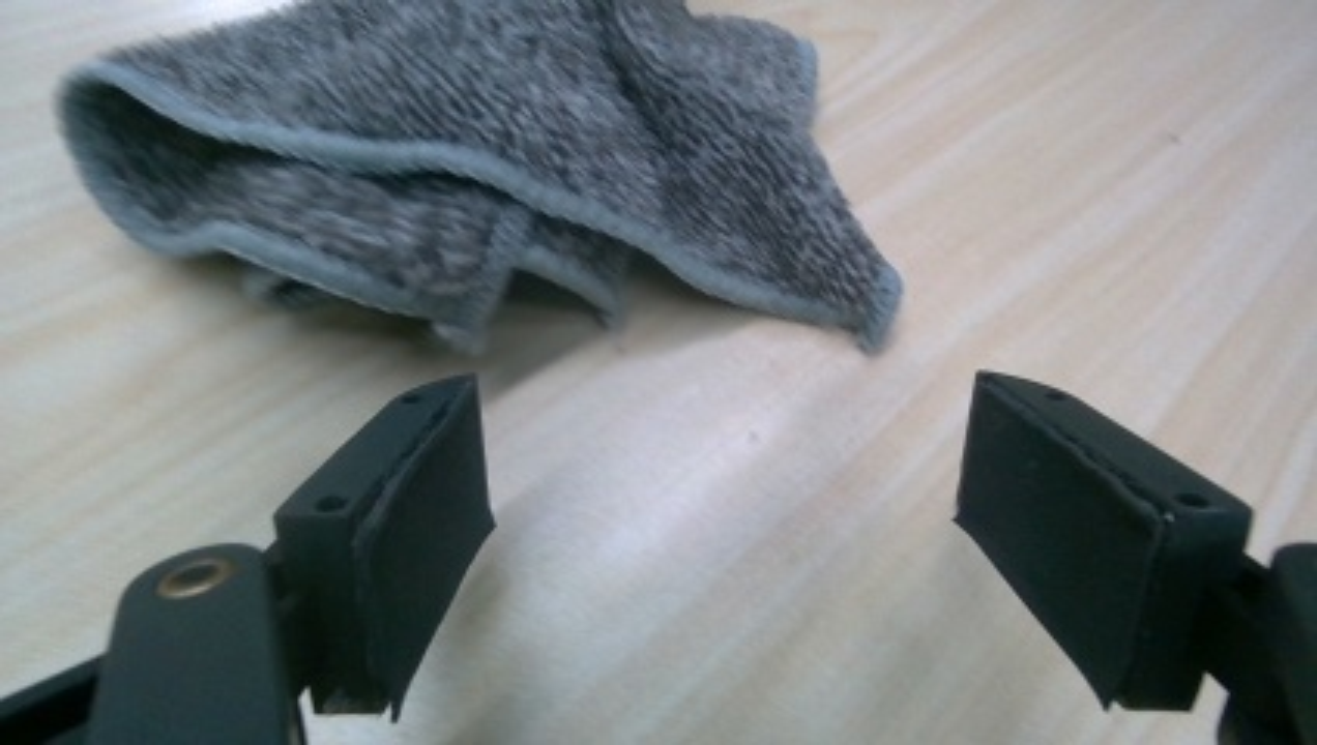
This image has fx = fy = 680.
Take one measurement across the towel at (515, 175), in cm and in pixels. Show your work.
True span ≈ 14.5 cm
Opposite edges: (82, 175), (830, 175)
Apparent span = 830 - 82 = 748 px
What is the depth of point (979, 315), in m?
0.158
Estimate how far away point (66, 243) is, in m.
0.140
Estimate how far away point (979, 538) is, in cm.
9.5
